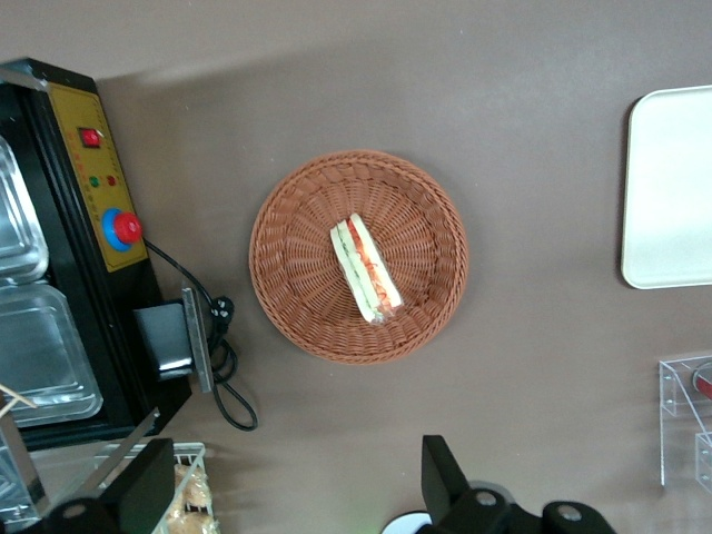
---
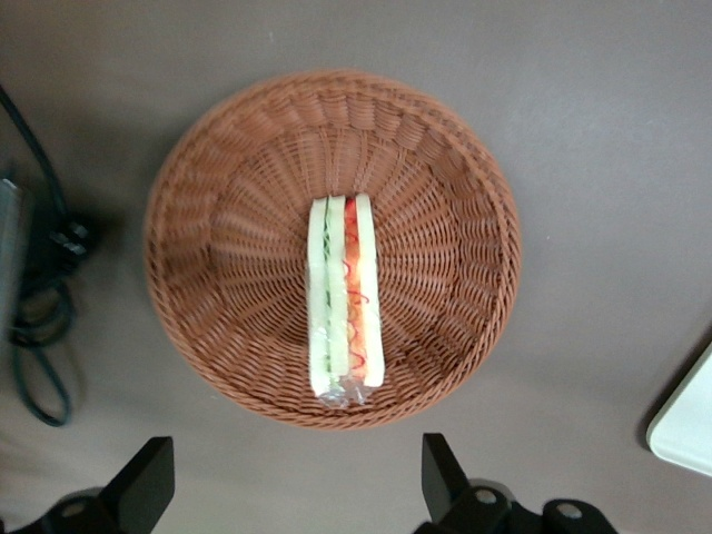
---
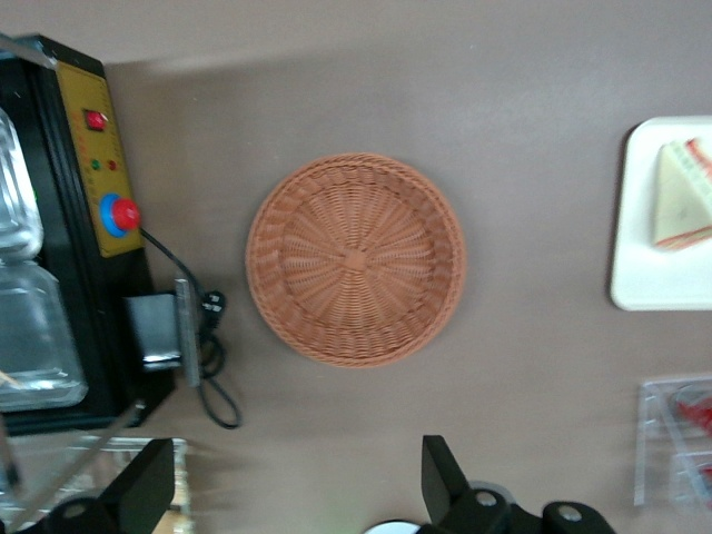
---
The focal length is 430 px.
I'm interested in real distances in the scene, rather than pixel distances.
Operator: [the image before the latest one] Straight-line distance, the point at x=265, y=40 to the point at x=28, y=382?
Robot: 15.7 inches
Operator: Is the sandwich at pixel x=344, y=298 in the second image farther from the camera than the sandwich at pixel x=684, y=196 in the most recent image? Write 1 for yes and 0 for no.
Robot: 0
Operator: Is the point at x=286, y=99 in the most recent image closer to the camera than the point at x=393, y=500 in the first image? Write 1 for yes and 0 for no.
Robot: 1
